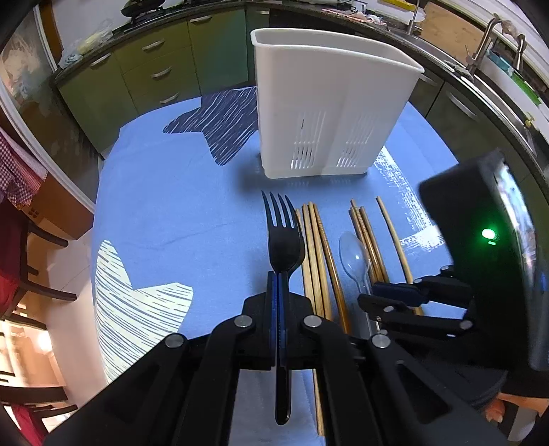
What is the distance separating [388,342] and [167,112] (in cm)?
42.4

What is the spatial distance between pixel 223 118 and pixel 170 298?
0.26m

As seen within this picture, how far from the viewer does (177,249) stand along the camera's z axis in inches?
8.36

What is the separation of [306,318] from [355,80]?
165 millimetres

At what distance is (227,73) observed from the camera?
4.338 ft

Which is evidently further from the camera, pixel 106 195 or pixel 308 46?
pixel 106 195

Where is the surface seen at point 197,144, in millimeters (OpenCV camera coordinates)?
(-108, -110, 279)

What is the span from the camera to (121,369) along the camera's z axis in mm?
149

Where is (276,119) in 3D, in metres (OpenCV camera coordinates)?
(0.001, -0.088, 0.170)

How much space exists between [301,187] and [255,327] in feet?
0.63

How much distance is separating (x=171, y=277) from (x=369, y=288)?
19.9 cm

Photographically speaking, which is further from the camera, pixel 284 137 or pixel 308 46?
pixel 284 137

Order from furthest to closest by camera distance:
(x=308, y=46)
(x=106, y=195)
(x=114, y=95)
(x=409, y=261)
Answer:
(x=114, y=95) > (x=106, y=195) > (x=409, y=261) > (x=308, y=46)

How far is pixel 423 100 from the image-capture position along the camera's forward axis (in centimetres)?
54.0

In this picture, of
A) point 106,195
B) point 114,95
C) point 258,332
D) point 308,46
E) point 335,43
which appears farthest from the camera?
point 114,95

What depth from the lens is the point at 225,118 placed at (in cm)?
30.5

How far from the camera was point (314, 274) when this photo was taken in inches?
7.94

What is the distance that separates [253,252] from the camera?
21.3 cm

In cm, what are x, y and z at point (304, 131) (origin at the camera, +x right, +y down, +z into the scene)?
(2.7, -8.4, 18.6)

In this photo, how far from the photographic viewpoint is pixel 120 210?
233 mm

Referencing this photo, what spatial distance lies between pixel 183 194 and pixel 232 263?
0.344ft

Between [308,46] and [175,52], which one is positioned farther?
[175,52]

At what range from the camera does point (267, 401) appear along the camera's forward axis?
14.8cm
